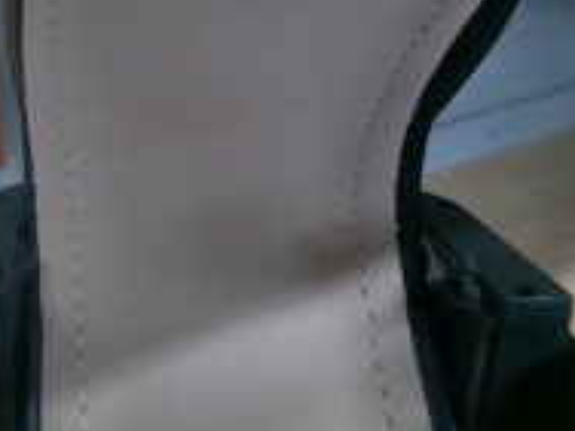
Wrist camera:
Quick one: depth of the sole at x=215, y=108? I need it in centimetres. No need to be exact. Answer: It's 8 cm away.
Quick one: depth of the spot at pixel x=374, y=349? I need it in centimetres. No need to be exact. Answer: It's 8 cm away.
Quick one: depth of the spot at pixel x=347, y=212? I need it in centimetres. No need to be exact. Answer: It's 8 cm away.
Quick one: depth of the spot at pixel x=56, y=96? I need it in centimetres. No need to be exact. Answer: It's 8 cm away.
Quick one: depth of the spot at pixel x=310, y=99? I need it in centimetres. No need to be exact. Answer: It's 8 cm away.
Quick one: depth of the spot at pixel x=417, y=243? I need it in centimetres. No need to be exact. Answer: It's 8 cm away.
